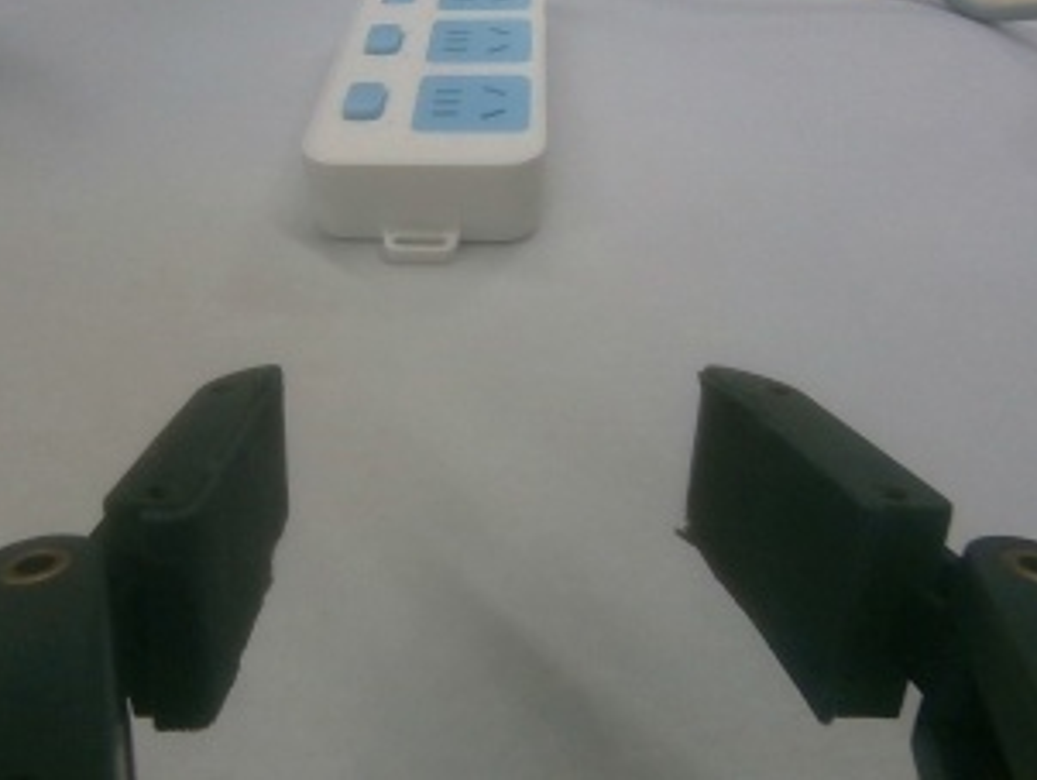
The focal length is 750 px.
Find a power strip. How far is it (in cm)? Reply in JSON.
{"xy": [427, 128], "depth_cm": 21.9}
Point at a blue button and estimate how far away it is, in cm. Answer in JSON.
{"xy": [369, 94], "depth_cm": 23.1}
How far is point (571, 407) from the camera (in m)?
0.19
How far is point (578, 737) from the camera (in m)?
0.14
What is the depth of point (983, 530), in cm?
15.9
